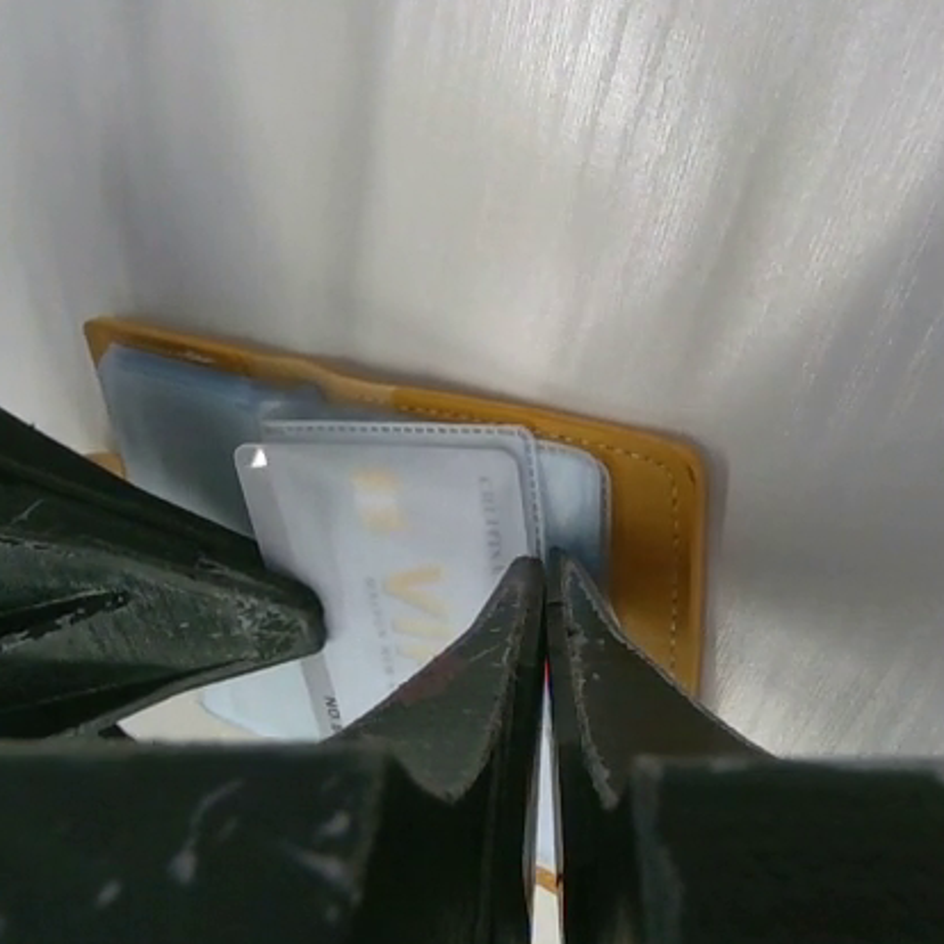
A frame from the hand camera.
(1) Check whether the tan-orange card holder at 655,473 lies right of the TCP.
A: No B: Yes
Solution: B: Yes
(2) Give me the range from the camera to the tan-orange card holder at 655,473.
A: 2.6 inches B: 5.3 inches C: 1.3 inches
Solution: B: 5.3 inches
